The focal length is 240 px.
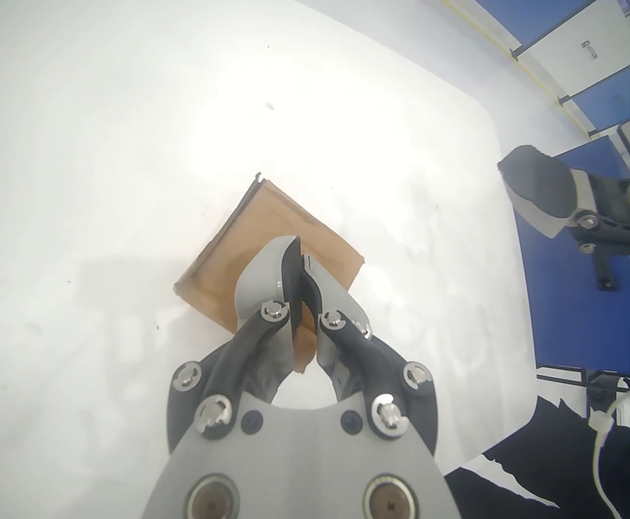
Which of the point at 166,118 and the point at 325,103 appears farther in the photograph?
the point at 325,103

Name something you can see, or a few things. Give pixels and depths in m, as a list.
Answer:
- carton [230,256]: 0.139 m

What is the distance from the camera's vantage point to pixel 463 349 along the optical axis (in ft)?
1.004

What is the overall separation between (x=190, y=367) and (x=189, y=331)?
12.2 centimetres

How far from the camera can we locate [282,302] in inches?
3.62

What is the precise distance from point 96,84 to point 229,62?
0.122m

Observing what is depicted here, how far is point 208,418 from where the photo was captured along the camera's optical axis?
55mm

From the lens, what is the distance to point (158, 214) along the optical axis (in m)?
0.181

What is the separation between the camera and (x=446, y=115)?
1.259ft

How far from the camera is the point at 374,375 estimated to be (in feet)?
0.222

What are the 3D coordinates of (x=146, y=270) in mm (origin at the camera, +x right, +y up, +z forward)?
(-119, -9, 171)

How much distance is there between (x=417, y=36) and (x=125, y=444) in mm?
2627

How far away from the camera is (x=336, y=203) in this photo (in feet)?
0.836

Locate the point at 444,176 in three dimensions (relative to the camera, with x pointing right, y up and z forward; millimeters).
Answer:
(211, 125, 351)

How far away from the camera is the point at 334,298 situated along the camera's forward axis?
103mm

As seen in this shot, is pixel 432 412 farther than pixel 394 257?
No

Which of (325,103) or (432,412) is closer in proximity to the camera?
(432,412)

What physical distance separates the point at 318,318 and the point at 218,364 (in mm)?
40
